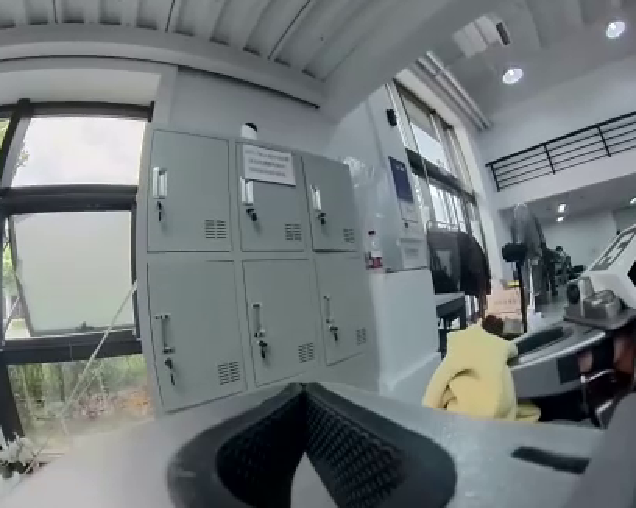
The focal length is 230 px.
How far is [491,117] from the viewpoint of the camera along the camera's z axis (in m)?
5.40

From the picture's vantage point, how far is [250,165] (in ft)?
2.75

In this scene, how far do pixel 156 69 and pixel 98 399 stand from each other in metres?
2.18

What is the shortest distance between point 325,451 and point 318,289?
0.84m

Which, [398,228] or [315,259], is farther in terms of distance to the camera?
[398,228]

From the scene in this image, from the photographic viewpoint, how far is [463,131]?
17.201 feet

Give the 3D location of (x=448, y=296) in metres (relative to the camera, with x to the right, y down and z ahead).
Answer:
(1.028, 0.327, 1.728)

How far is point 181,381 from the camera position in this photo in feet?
1.81

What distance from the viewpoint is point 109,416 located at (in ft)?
3.33

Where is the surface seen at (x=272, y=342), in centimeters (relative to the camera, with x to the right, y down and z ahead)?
(-15.3, 29.8, 75.1)

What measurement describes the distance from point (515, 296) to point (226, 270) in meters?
4.78

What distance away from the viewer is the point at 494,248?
461.6cm

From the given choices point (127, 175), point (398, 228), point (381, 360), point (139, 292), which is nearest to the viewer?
point (139, 292)

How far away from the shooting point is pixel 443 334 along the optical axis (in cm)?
207.1

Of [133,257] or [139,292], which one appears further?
[133,257]

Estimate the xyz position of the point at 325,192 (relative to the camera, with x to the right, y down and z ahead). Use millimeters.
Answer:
(33, -275, 1036)

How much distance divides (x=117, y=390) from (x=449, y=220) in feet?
15.23

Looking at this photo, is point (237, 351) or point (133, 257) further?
point (133, 257)

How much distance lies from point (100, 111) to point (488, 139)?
7.97 metres

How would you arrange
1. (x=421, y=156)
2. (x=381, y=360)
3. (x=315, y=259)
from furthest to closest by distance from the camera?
(x=421, y=156)
(x=381, y=360)
(x=315, y=259)

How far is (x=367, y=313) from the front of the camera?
104.5cm

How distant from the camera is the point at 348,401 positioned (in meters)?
0.09

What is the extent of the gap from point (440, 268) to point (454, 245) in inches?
11.50
